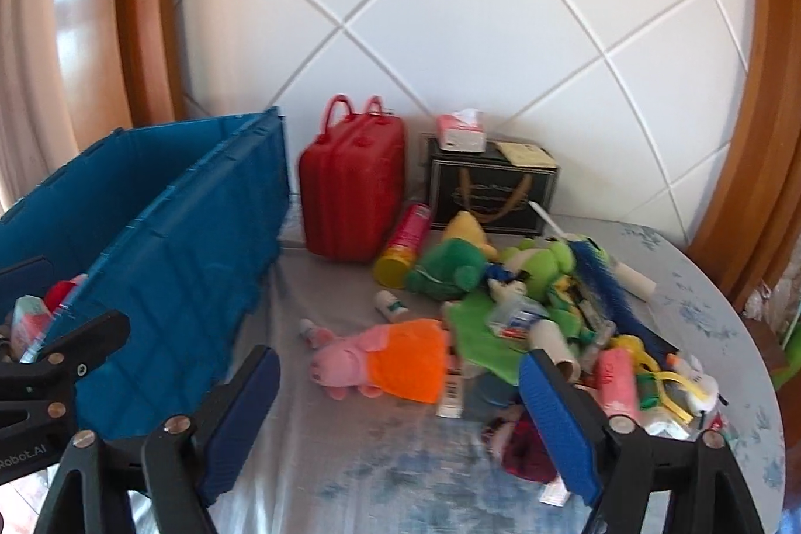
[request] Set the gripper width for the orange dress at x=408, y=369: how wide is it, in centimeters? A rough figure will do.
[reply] ~10cm
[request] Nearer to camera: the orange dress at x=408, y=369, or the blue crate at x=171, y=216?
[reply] the blue crate
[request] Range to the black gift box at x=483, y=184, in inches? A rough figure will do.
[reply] ~28in
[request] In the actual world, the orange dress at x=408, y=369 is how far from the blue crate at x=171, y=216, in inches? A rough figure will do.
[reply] ~13in
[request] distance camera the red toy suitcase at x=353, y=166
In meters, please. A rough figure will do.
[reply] ~0.55m
